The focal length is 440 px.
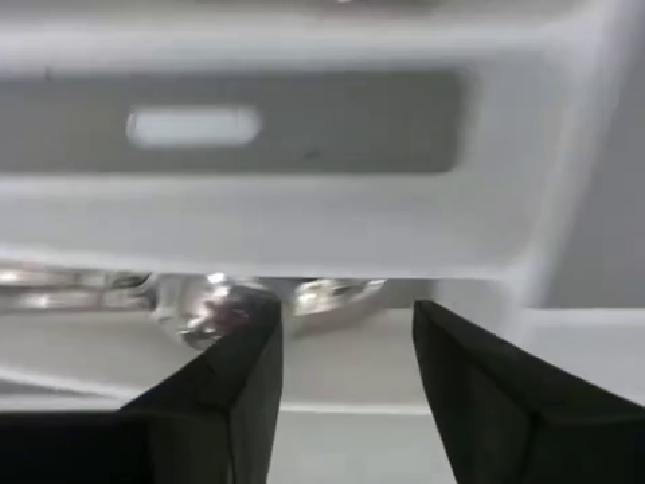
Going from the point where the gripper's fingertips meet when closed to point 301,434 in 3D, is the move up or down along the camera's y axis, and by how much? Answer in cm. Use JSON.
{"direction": "down", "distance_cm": 6.6}

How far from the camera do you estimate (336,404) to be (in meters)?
0.15

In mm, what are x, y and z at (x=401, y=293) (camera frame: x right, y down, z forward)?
(30, 20, 171)

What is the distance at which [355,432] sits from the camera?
192 millimetres

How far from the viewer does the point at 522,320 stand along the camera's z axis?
0.18 metres

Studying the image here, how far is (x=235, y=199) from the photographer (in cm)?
14.3

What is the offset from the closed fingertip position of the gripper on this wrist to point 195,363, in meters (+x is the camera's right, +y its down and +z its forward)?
(-0.027, 0.001, -0.039)

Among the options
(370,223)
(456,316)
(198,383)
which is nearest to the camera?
(198,383)

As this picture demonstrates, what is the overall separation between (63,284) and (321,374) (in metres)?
0.11

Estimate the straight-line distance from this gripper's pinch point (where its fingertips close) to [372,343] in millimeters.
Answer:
64

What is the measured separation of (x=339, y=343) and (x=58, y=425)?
141 mm

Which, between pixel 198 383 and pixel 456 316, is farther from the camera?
pixel 456 316

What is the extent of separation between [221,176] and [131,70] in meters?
0.04

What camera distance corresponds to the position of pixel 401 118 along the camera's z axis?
138mm

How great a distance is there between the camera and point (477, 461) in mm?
73

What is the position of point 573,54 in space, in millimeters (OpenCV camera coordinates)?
(60, -45, 106)

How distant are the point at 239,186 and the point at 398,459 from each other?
0.13 metres

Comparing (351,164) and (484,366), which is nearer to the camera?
(484,366)

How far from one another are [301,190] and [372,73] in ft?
0.14

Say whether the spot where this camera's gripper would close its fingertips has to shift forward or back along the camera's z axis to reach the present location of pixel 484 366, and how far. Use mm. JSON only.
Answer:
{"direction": "back", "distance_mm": 36}

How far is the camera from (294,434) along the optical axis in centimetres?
18.9

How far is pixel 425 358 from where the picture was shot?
0.312ft

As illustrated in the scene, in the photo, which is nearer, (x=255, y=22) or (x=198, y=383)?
(x=198, y=383)

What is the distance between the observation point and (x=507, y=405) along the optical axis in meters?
0.07

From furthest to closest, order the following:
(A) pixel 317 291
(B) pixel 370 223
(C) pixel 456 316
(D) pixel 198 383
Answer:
(A) pixel 317 291
(B) pixel 370 223
(C) pixel 456 316
(D) pixel 198 383

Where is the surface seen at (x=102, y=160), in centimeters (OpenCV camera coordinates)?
(-7.6, -2.8, 14.6)

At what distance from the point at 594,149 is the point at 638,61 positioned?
0.03 meters
